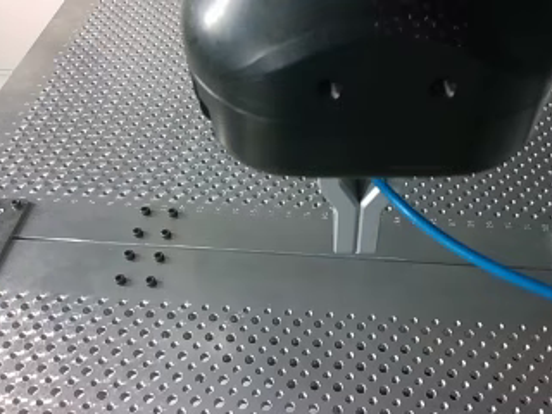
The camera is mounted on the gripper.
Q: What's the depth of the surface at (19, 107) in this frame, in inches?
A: About 28.4 in.
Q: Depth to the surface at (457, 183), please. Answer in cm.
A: Estimated at 59.9 cm.
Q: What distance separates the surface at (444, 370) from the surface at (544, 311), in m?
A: That's roughly 0.121 m.
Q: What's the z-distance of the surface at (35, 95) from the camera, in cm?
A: Around 73.7 cm.
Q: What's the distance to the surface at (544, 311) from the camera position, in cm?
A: About 48.4 cm from the camera.
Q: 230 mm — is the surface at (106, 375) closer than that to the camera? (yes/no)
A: no
